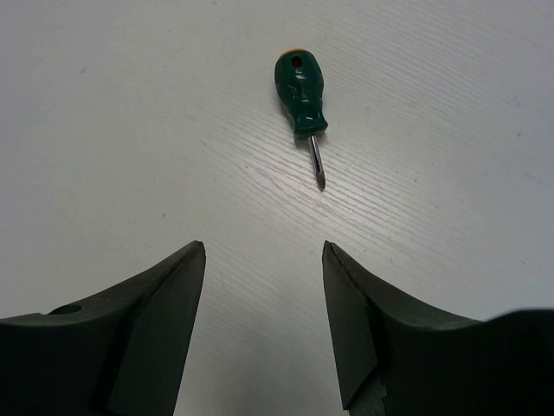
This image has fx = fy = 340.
Query: What's the distance from my viewpoint to point (137, 402)? [inches] Tell me briefly.
Result: That's 3.2 inches.
Query: How far off is point (368, 63) from whoever took this picture? [inches] Tell me briefly.
Result: Roughly 10.2 inches from the viewpoint.
Query: How far is point (45, 296) from where the picture was taken? [inches] Tell me briefly.
Result: Depth: 10.0 inches.
Query: Could you estimate how far point (36, 223) is from the camera? [inches] Tell me briefly.
Result: Depth: 10.4 inches.
Query: Depth to point (45, 78), please. [inches] Tell me briefly.
Result: 11.1 inches.
Query: Quick one: depth of point (25, 179)? [inches] Tell me briefly.
Result: 10.6 inches or so.
Query: How far from the camera would you say point (214, 129) is? [inches] Tell me briefly.
Result: Depth: 10.3 inches.
